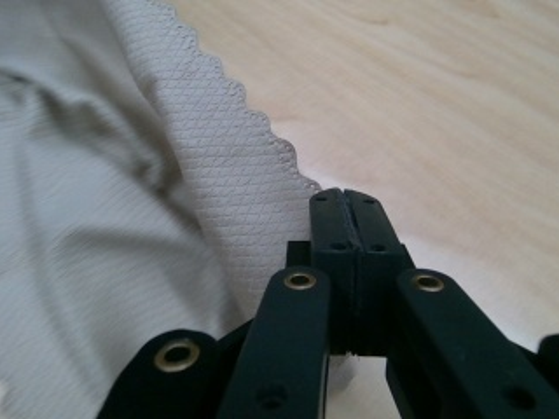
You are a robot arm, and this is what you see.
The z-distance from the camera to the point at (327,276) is 71 mm.
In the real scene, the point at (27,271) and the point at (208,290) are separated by 72 mm, point to point.
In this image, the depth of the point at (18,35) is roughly 208 mm.
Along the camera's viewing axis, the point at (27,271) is 155 mm out.
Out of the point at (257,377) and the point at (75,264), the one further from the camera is the point at (75,264).
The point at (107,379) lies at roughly 136 mm from the camera.
